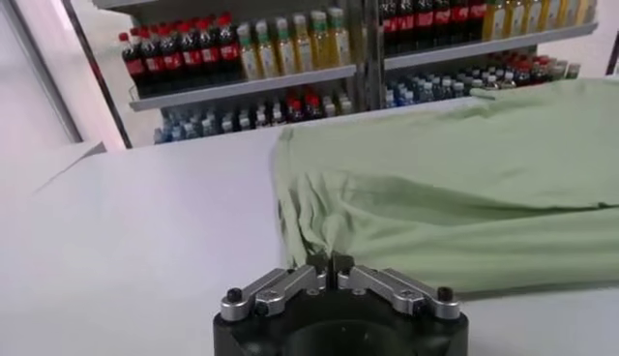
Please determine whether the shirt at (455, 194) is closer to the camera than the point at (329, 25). Yep.
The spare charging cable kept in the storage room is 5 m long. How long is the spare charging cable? 5 m
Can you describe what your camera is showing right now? My gripper is at a piece of light green fabric, possibly a garment, lying on a white surface, with shelves of bottled drinks behind it.
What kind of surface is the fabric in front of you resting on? A smooth white tabletop.
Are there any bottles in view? Yes, on the shelves.
